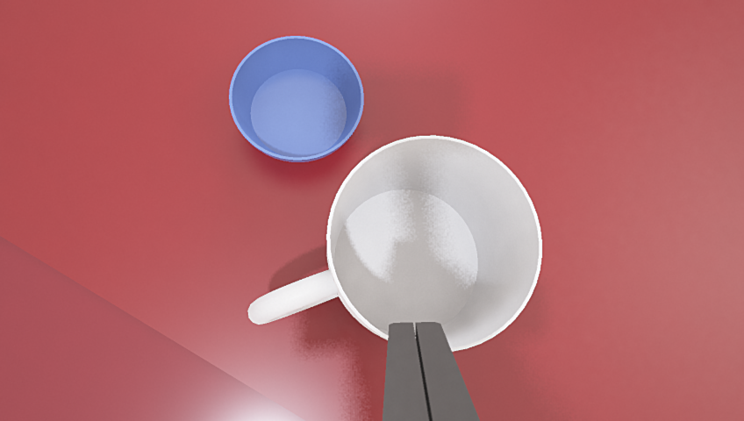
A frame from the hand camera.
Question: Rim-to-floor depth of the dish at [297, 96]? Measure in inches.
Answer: 0.8

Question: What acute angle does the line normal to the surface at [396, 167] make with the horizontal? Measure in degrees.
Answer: 3

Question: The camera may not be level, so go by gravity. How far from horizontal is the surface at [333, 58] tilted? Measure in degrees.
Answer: 77

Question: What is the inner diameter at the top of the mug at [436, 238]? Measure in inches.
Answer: 3.2

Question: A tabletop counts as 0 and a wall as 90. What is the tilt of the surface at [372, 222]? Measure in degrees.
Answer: 0

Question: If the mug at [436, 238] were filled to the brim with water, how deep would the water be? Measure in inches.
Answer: 2.7

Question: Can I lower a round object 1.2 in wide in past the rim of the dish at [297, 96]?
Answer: yes

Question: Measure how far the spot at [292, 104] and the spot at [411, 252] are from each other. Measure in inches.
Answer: 4.0

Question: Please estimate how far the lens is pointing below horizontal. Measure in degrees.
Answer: 76

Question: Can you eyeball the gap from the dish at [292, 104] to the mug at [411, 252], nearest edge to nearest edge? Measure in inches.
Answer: 0.9

